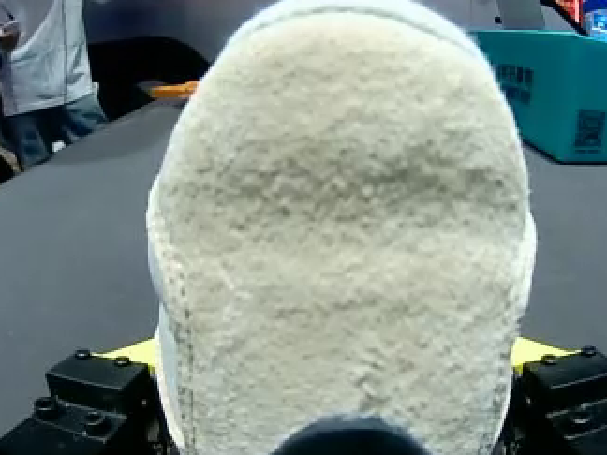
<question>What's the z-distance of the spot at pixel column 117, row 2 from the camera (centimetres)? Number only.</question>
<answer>224.6</answer>
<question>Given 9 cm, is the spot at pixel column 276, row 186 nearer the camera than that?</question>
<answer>Yes.</answer>
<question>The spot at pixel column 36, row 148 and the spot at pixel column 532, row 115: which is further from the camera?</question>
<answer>spot at pixel column 36, row 148</answer>
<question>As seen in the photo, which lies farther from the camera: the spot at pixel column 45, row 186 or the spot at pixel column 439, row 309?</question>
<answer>spot at pixel column 45, row 186</answer>
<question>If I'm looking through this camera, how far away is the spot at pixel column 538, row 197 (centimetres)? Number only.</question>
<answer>28.3</answer>
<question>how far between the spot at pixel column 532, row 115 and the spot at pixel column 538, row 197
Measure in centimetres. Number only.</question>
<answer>18.1</answer>
